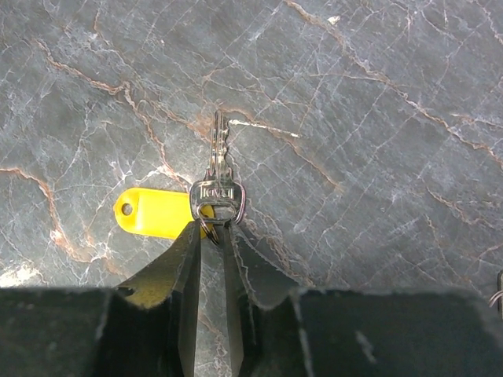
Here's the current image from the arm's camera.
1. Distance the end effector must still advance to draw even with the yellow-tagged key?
1.2 centimeters
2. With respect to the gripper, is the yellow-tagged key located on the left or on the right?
Left
